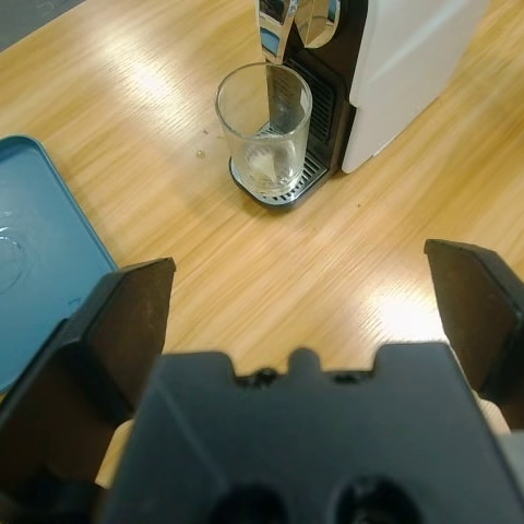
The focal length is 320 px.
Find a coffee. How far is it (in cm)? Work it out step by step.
Pixel: (264, 166)
Edges: (247, 170), (302, 166)
Size in pixels = √((302 − 247)² + (170 − 166)²) = 55 px
Real size ≈ 4.9 cm
Distance = focal length × real size ÷ size in pixels = 320 × 4.9 ÷ 55 = 28.5 cm
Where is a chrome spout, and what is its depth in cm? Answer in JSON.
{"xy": [320, 26], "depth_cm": 19.7}
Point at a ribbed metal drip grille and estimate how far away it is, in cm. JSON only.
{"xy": [312, 170], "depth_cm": 32.4}
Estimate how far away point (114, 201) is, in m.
0.33
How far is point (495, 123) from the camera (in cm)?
38.1
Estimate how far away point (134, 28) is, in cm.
39.6
